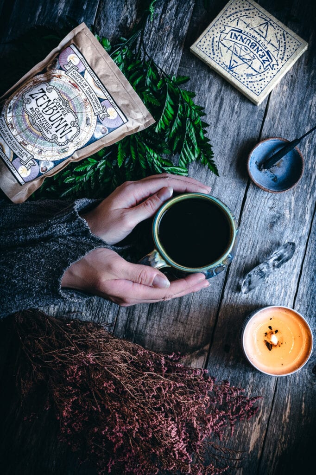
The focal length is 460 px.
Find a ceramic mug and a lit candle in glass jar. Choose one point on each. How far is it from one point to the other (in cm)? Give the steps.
Ceramic mug: pixel (176, 267), depth ~ 48.4 cm
Lit candle in glass jar: pixel (277, 340), depth ~ 57.9 cm
Gap in the image plane ~ 16.2 cm
Depth gap = 57.9 - 48.4 = 9.5 cm
Straight-line distance = sqrt(gap in the image plane**2 + depth gap**2) = sqrt(16.2**2 + 9.5**2) = 18.8 cm
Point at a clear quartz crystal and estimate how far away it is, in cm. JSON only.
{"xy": [268, 267], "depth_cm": 59.6}
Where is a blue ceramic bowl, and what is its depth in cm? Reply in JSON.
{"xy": [279, 170], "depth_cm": 59.7}
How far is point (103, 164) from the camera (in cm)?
57.4
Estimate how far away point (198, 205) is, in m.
0.510
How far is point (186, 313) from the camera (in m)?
0.611
